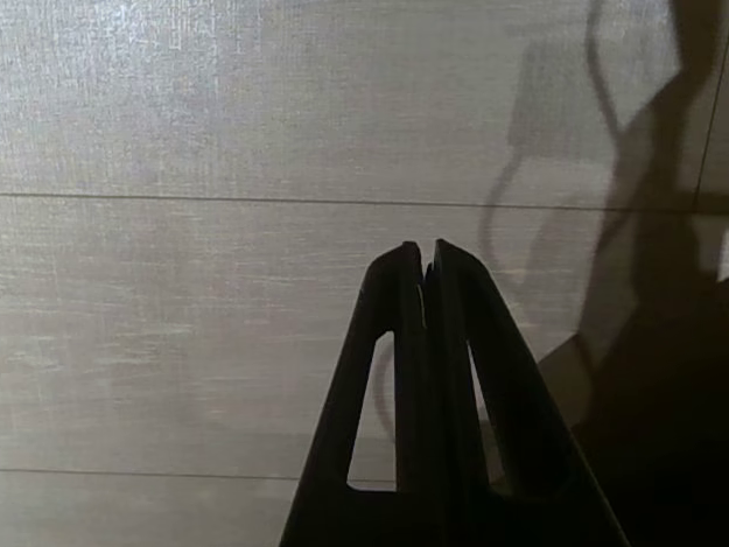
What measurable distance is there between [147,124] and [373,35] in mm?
134

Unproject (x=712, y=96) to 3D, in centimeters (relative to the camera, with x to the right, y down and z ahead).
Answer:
(18.9, -9.6, 41.7)

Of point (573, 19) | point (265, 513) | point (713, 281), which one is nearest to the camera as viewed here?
point (573, 19)

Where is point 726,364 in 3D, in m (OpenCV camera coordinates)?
(0.228, 0.058, 0.479)

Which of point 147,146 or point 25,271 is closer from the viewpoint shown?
point 147,146

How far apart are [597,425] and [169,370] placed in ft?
0.92

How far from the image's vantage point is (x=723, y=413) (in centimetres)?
49.2

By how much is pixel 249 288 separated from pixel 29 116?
6.15 inches

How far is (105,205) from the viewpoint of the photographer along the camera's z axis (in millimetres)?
442

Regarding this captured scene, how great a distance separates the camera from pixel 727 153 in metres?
0.43

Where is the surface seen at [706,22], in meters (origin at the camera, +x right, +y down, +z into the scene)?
(0.179, -0.131, 0.403)

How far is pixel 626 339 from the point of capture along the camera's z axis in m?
0.47

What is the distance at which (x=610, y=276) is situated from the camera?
45.7cm

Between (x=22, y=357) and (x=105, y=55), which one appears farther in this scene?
(x=22, y=357)

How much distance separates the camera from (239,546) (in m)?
0.54

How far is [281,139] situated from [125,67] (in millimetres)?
92

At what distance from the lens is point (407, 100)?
0.42m

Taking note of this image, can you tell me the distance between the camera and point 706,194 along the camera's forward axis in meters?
0.44

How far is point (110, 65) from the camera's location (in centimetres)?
41.2

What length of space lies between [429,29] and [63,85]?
0.659ft

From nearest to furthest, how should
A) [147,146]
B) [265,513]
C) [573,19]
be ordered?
1. [573,19]
2. [147,146]
3. [265,513]

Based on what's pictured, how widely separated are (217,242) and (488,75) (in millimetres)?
181
